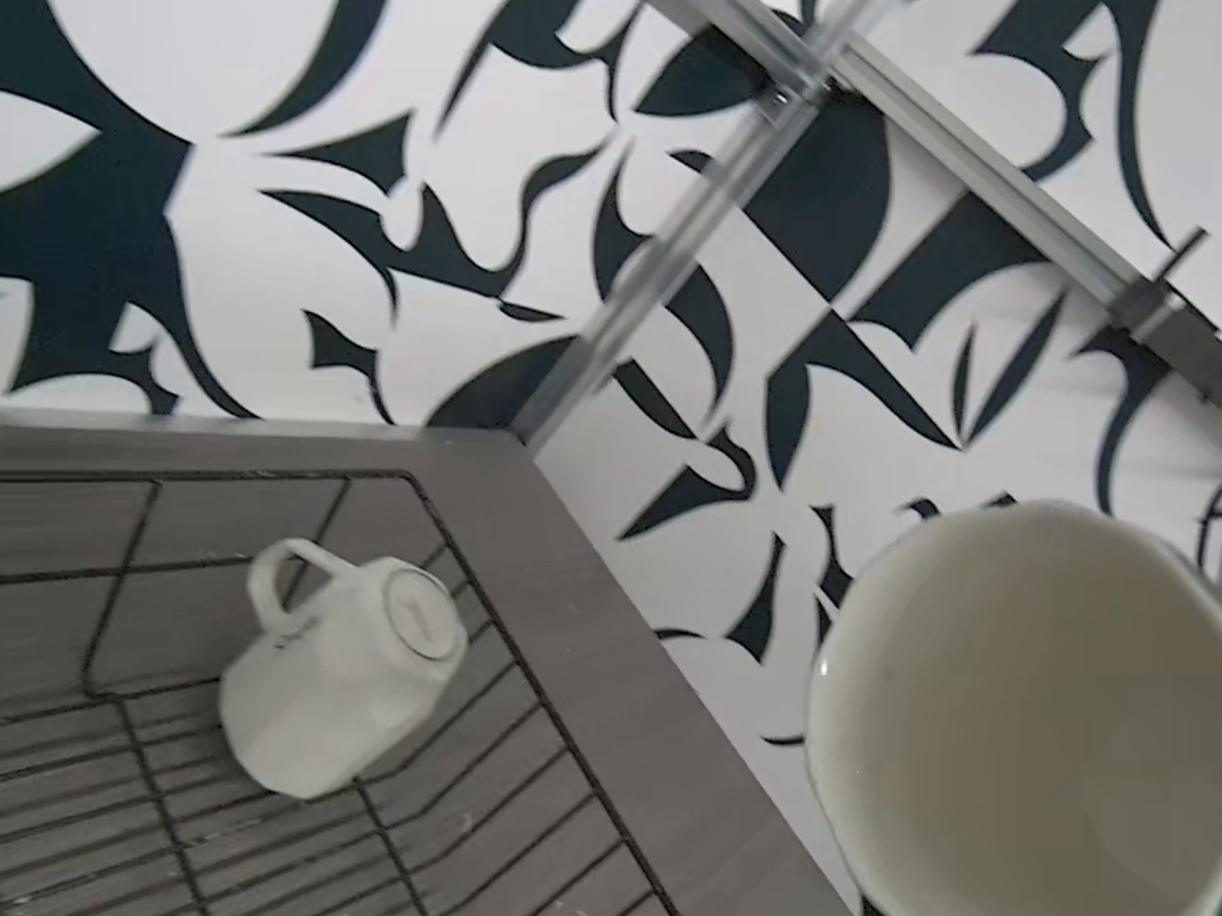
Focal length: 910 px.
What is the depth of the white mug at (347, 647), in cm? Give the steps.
Physical span ~ 12.1 cm
Opposite edges: (310, 798), (370, 560)
Span in the image = sqrt((370 - 310)**2 + (798 - 560)**2) = 245 px
Distance from the camera = focal length * physical span / span in the image = 910 * 12.1 / 245 = 44.9 cm
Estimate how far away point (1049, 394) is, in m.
0.71
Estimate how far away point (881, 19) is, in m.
0.78
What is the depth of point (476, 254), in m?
0.75
